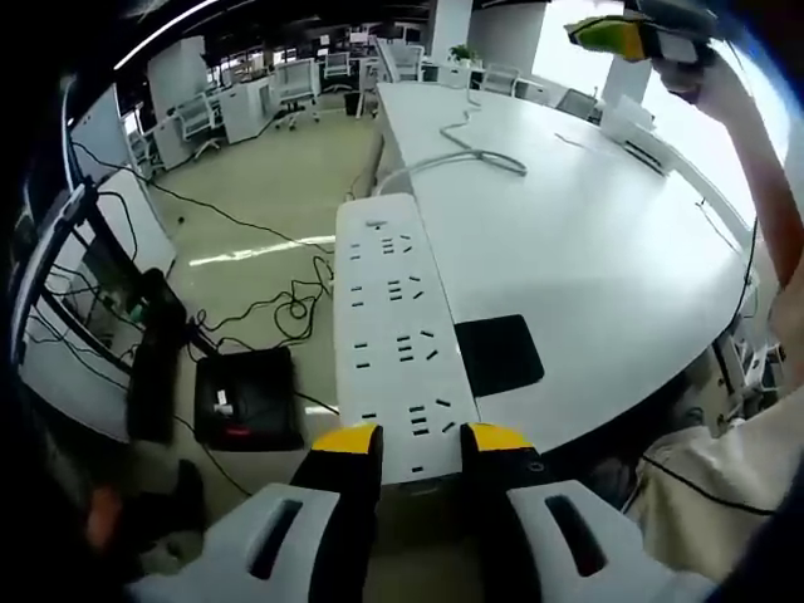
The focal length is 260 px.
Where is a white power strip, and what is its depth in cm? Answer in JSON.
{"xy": [403, 382], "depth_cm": 13.8}
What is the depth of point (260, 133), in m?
2.376
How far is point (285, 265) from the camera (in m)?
1.157
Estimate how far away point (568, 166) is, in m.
0.393
